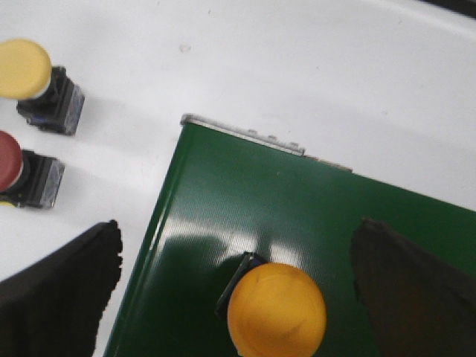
Question: left or right for the yellow round-capped button seen at (25, 63)
Answer: left

Question: Tool tip moves 20 cm along its heading. Still short of the red button seen at (10, 152) afterwards? (Y/N)
Answer: N

Question: gripper has to go left to reach the red button seen at (10, 152)? (Y/N)
Answer: Y

Question: Compute the up-down displacement of the yellow round-capped button seen at (25, 63) from the gripper's pointing axis in the end effector's frame. Report lengths in centimeters. No need to be exact. Just the number. Positive means down.
Answer: -5

